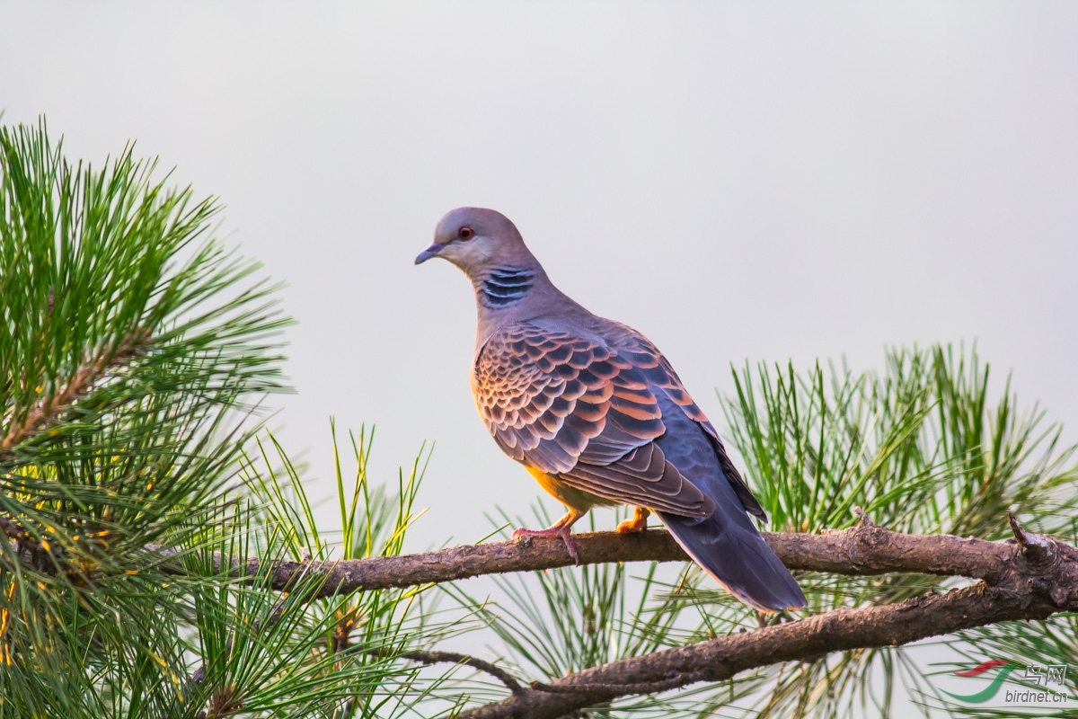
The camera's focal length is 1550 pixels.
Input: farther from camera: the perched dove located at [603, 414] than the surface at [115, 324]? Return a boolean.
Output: true
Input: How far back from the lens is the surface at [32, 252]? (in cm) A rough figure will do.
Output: 63 cm
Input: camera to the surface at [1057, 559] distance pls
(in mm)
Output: 763 mm
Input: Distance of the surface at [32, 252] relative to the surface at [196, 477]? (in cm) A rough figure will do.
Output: 13 cm
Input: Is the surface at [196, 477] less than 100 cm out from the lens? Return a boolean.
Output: true
